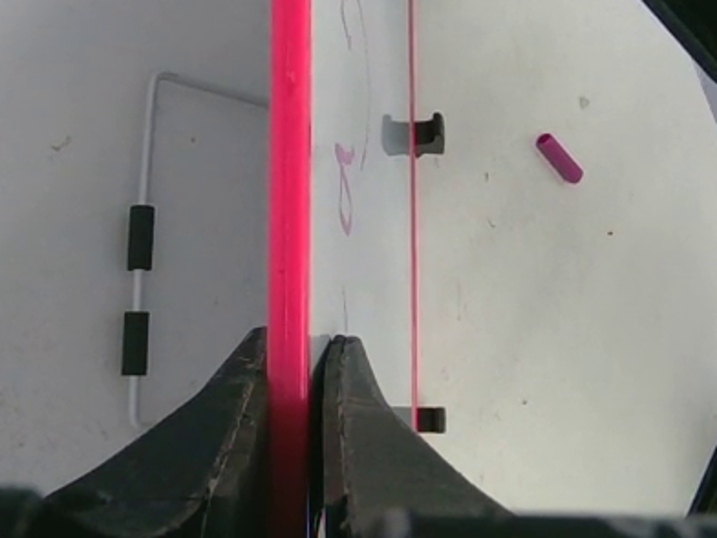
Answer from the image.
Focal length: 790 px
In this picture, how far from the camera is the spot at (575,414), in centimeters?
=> 53.8 cm.
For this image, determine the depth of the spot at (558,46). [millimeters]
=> 558 mm.
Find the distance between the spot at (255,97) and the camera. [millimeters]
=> 373 mm.
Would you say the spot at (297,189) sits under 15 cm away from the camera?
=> Yes.
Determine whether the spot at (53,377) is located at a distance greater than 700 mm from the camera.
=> No.
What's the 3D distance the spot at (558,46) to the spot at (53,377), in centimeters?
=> 41.5 cm.
